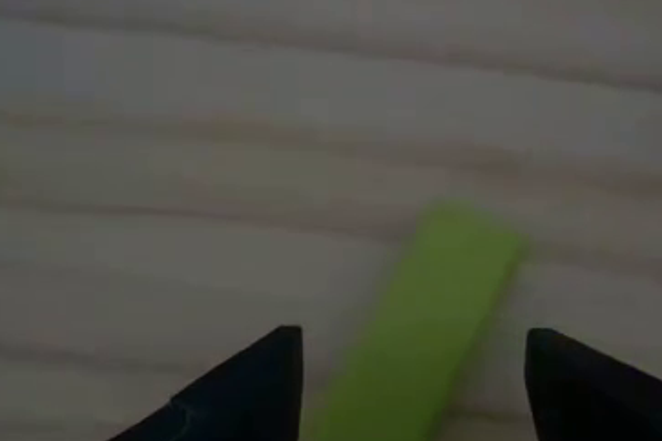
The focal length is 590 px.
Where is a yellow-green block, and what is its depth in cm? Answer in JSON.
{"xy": [438, 307], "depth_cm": 12.7}
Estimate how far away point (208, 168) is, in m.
0.157
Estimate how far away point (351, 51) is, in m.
0.163
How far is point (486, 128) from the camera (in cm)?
15.2
